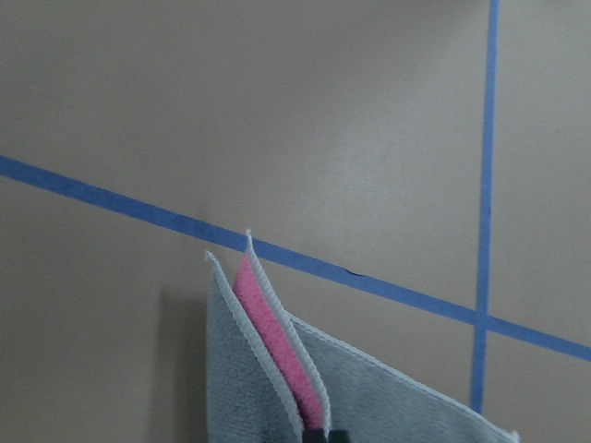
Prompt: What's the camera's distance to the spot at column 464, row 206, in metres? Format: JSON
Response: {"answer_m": 0.31}

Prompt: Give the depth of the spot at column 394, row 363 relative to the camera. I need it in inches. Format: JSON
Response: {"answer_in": 10}

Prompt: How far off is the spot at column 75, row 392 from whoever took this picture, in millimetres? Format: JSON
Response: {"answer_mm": 195}

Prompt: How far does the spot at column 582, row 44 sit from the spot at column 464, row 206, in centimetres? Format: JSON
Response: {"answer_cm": 27}

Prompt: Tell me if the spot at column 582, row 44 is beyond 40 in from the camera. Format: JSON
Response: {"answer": false}

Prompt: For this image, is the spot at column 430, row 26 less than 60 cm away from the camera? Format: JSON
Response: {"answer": true}

